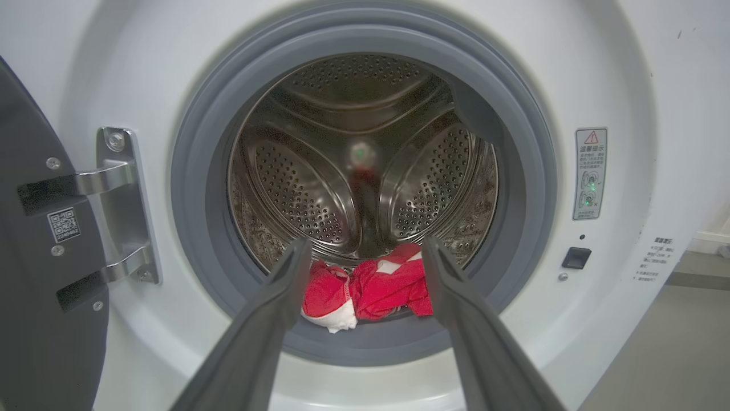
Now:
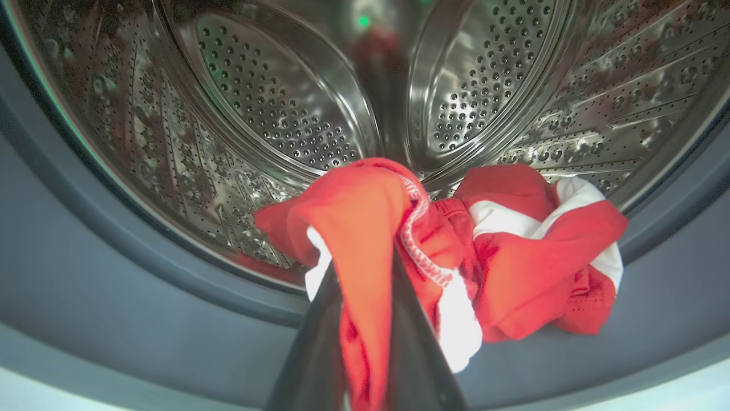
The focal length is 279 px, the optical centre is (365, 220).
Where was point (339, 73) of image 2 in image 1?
[337, 182]
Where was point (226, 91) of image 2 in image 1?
[265, 182]
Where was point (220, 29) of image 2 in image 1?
[271, 148]
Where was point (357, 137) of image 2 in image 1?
[344, 220]
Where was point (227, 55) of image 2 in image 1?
[272, 162]
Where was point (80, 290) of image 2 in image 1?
[225, 259]
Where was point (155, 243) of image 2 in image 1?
[242, 253]
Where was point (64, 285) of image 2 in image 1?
[222, 255]
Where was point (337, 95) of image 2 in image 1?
[335, 193]
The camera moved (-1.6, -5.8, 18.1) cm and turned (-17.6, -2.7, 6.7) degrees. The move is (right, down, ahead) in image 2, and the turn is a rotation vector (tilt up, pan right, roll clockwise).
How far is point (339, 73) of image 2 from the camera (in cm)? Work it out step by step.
In image 1: (337, 182)
Lens distortion: small
Corrected for the turn = (337, 182) rotated by (17.6, 2.7, -6.7) degrees = (338, 92)
Parallax in y = 92 − 73 = 19 px
Pixels from centre = 92 − 220 = -128 px
Depth = (focal length × move down − pixels from centre × move ahead) ÷ parallax = (279 × (-5.8) − (-128) × 18.1) ÷ 19 = (-1618.2 − (-2316.8)) ÷ 19 = 698.6 ÷ 19 = 36.8 cm
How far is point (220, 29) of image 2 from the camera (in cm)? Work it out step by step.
In image 1: (271, 148)
Lens distortion: too large to triangulate
Depth by eye ≈ 33.0 cm
